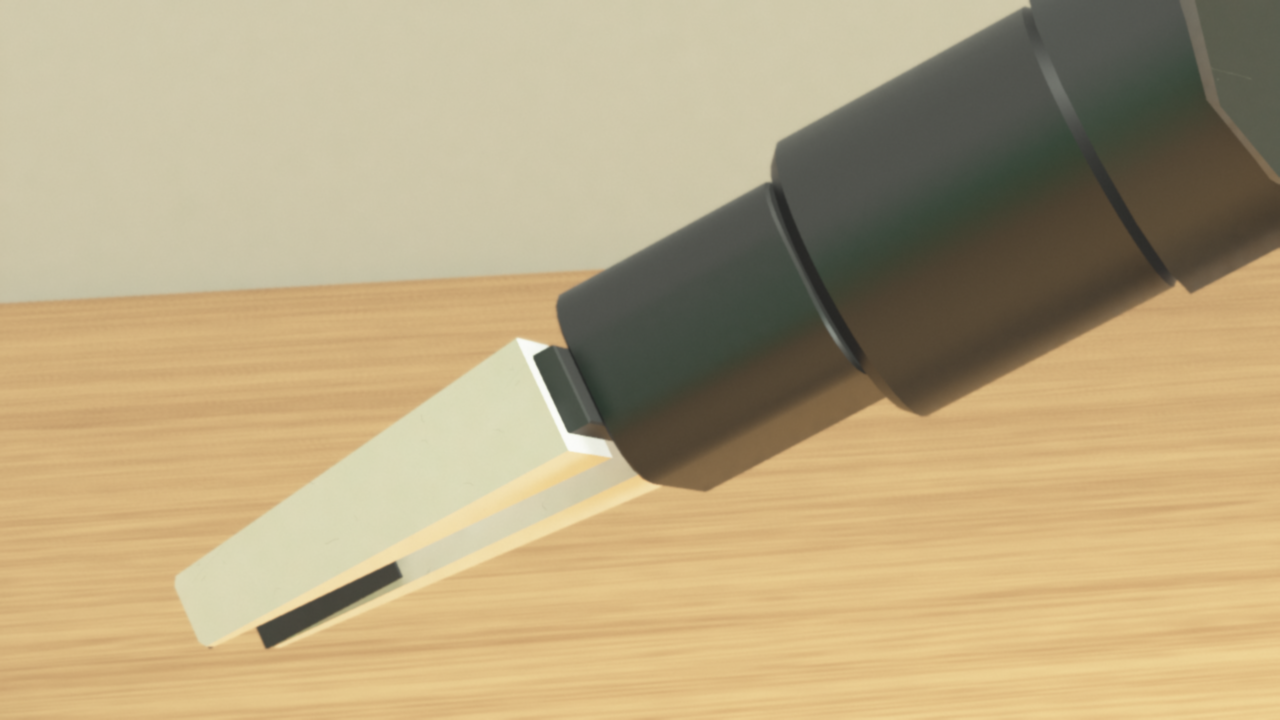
Prompt: Which has more distance from the camera: pixel 946,554 or pixel 1136,283?
Response: Pixel 946,554

Prompt: Could you estimate how far pixel 540,405 is from the camera (m)?
Response: About 0.85 m

Prompt: What is the Euclidean distance between pixel 946,554 and pixel 958,444 (m)?
Response: About 0.47 m

Prompt: distance pixel 1136,283 and pixel 1126,425
I need it in m.
Response: About 2.09 m

Prompt: Which is at less depth: pixel 187,188 or pixel 958,444?
Response: Pixel 958,444

